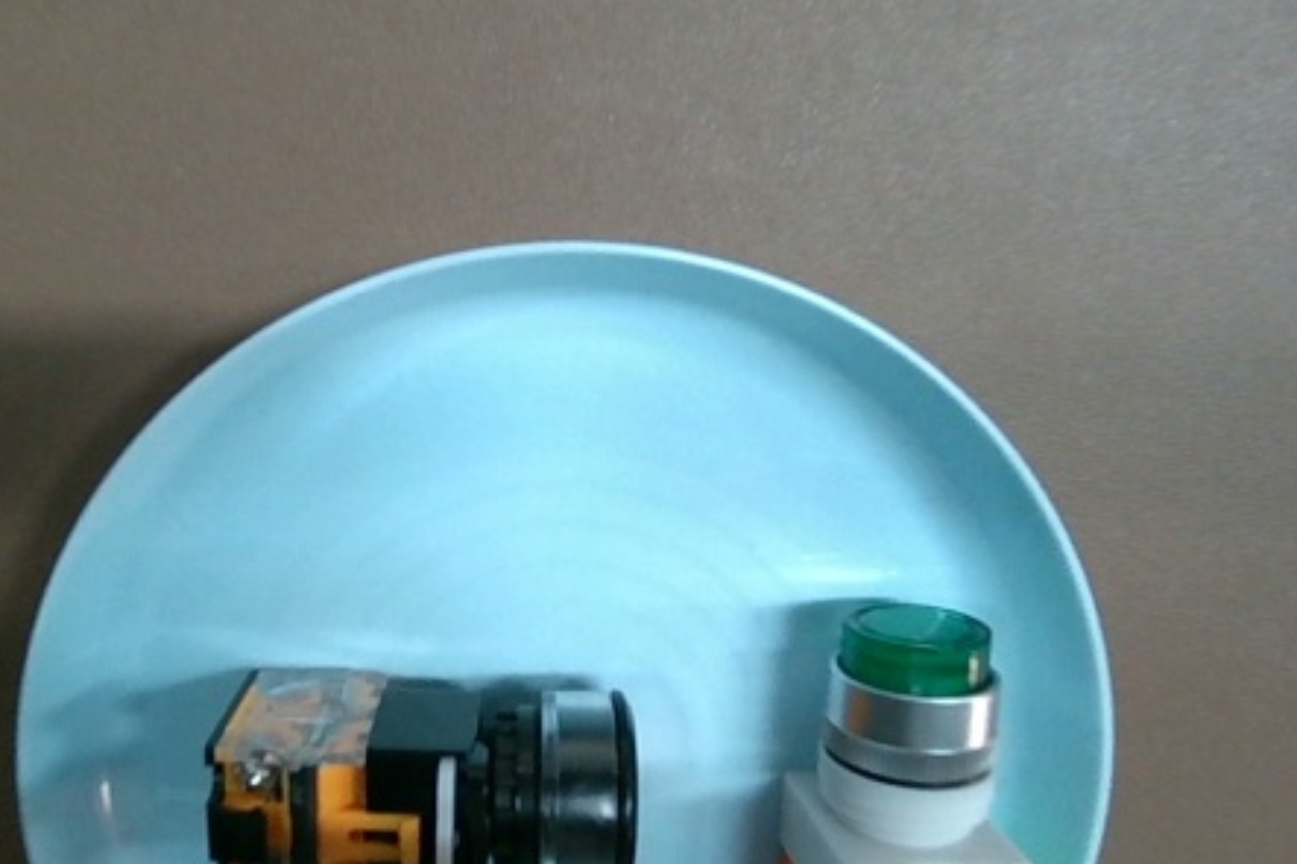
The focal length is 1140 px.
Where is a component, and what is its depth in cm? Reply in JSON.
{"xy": [373, 792], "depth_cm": 17.3}
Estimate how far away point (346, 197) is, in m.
0.186
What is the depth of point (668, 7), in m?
0.180
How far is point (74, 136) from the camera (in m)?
0.184
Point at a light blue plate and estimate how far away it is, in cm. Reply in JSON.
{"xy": [633, 470], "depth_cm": 19.4}
